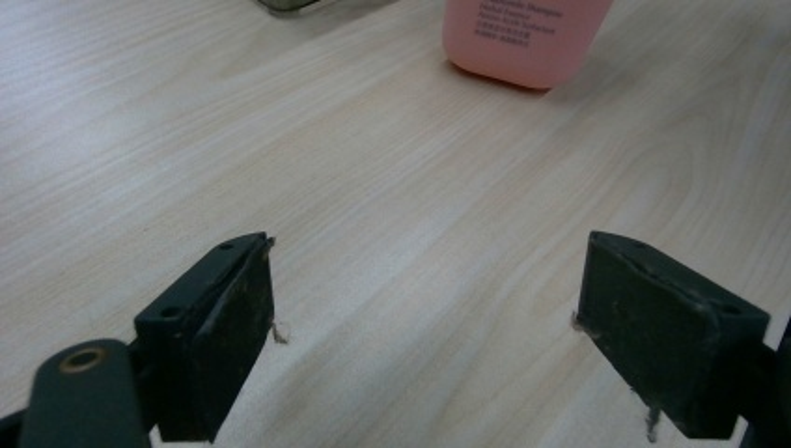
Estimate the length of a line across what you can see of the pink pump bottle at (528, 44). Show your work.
Real size ≈ 6.4 cm
Edge pixels: (444, 44), (588, 44)
Apparent size = 588 - 444 = 144 px
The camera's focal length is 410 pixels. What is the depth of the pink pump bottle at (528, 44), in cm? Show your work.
Distance from the camera = focal length × real size / apparent size = 410 × 6.4 / 144 = 18.2 cm
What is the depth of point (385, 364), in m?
0.126
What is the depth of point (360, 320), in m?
0.134
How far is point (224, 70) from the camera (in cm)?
19.9
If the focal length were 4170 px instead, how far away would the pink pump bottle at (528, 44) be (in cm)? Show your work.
Distance from the camera = focal length × real size / apparent size = 4170 × 6.4 / 144 = 185.3 cm
